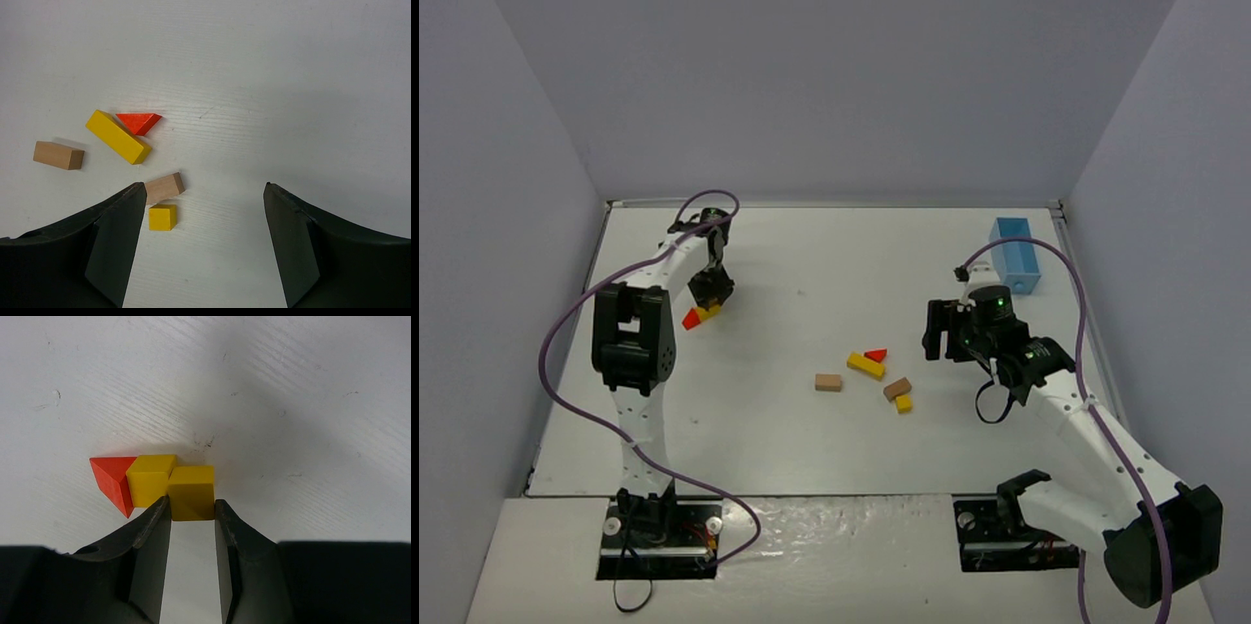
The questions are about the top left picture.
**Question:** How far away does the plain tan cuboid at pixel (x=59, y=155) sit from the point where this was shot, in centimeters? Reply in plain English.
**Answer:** The plain tan cuboid at pixel (x=59, y=155) has a depth from the camera of 30.0 cm.

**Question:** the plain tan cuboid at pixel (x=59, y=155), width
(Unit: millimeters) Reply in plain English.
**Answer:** The physical width of the plain tan cuboid at pixel (x=59, y=155) comes out to 28 mm.

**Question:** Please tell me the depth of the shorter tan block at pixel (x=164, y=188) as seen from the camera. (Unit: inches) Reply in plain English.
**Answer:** In this image, the depth of the shorter tan block at pixel (x=164, y=188) is roughly 11.0 in.

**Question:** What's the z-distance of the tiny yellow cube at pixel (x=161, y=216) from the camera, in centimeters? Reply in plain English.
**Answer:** From where the picture was taken, the tiny yellow cube at pixel (x=161, y=216) is about 27.9 cm away.

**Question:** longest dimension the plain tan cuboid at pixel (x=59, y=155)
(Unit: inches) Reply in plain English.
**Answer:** End to end, the plain tan cuboid at pixel (x=59, y=155) spans about 2.2 in.

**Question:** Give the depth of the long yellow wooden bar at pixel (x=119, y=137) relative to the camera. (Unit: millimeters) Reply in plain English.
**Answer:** The long yellow wooden bar at pixel (x=119, y=137) sits 286 mm from the camera.

